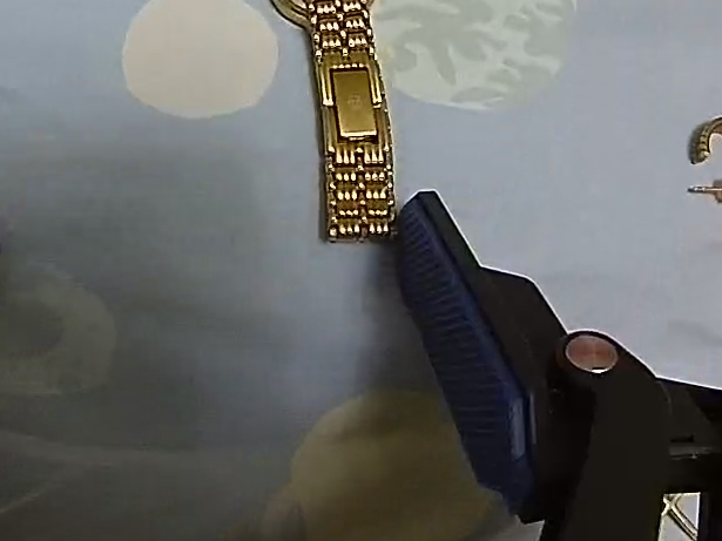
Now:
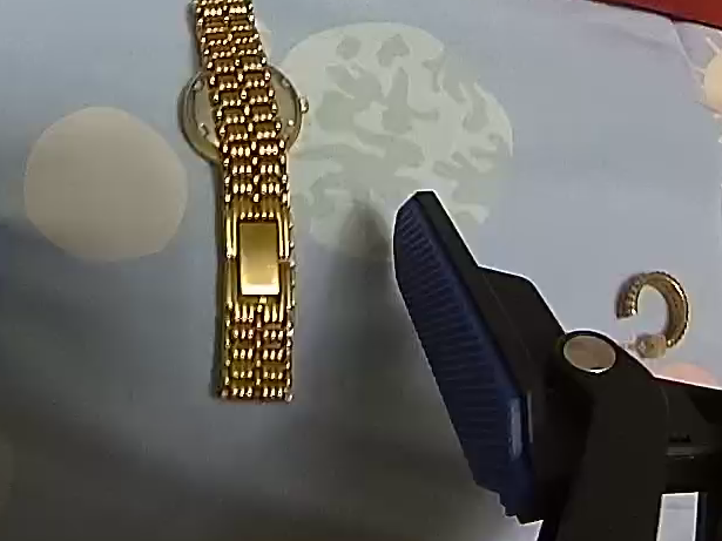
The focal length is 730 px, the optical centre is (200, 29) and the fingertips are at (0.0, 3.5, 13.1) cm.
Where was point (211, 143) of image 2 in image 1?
[297, 6]
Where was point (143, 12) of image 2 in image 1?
out of view
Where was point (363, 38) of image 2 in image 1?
out of view
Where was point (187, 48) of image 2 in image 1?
out of view
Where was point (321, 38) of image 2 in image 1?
out of view
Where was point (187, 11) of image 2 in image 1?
out of view
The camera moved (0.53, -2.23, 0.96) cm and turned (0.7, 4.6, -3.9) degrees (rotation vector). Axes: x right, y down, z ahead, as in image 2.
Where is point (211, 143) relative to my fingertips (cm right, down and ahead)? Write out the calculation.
In image 1: (297, 6)
Lens distortion: small
Without the rotation = (297, 6) rotated by (-0.7, -4.6, 3.9) degrees = (239, 20)
Disparity in y = 20 − 143 = -123 px
Pixels from centre = 20 − 29 = -9 px
Depth = (focal length × move down − pixels from centre × move ahead) ÷ disparity = (730 × (-2.23) − (-9) × 0.96) ÷ (-123) = (-1627.9 − (-8.64)) ÷ (-123) = -1619.26 ÷ (-123) = 13.2 cm
Right of the camera = (x − centre x) × depth ÷ focal length = (211 − 200) × 13.2 ÷ 730 = 0.2 cm
Down from the camera = (y − centre y) × depth ÷ focal length = (143 − 29) × 13.2 ÷ 730 = 2.1 cm
From the fingertips = (right, down, depth) − fingertips = (0.2, 2.1, 13.2) − (0.0, 3.5, 13.1) = (0.2, -1.4, 0.1) cm
Between the fingers? maybe
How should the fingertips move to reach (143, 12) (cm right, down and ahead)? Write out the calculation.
In image 1: out of view, so can't triangulate
Depth ≈ 14.4 cm
Right of the camera = (x − centre x) × depth ÷ focal length = (143 − 200) × 14.4 ÷ 730 = -1.1 cm
Down from the camera = (y − centre y) × depth ÷ focal length = (12 − 29) × 14.4 ÷ 730 = -0.3 cm
From the fingertips = (right, down, depth) − fingertips = (-1.1, -0.3, 14.4) − (0.0, 3.5, 13.1) = (-1.1, -3.8, 1.3) cm
Between the fingers? no
